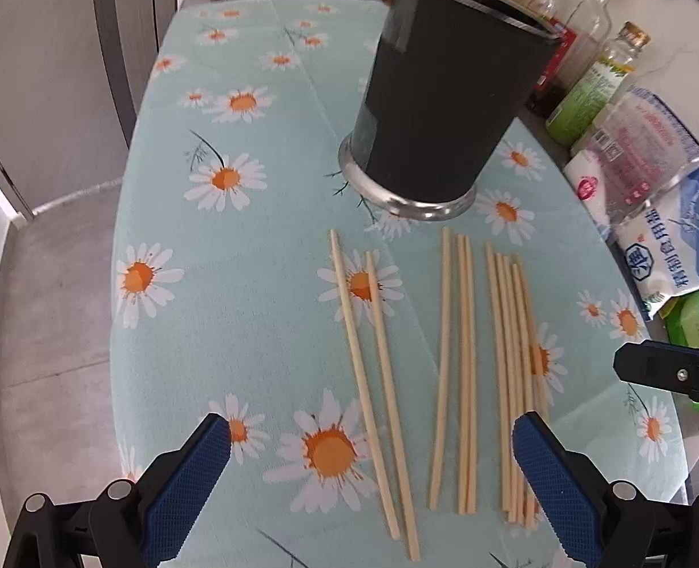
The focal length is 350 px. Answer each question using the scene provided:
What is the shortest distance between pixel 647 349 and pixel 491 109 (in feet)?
0.516

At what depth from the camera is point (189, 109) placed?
286mm

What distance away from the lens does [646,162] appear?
0.236 metres

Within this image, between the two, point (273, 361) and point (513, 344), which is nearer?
point (273, 361)

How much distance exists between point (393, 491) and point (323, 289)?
0.127 metres

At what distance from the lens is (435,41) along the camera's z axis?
15.3 centimetres

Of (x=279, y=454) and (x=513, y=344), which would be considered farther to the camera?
(x=513, y=344)

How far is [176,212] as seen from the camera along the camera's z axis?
22.9 cm

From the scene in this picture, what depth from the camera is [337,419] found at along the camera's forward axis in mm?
183

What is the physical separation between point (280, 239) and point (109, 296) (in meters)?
1.189

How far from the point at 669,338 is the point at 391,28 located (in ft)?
1.315

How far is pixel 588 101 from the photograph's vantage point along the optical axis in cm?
31.6

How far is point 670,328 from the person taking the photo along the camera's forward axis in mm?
267

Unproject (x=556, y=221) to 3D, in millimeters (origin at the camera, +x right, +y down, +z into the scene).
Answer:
(198, -66, 297)

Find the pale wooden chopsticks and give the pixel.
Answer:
(464, 370)

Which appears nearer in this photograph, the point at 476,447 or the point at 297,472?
the point at 297,472

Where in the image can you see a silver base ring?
[405, 206]

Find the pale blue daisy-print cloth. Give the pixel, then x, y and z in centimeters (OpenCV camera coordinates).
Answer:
(270,177), at (-6.0, -8.2, 25.7)

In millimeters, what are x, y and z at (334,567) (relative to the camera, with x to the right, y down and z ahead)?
(-11, 148, 142)

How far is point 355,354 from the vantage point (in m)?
0.200
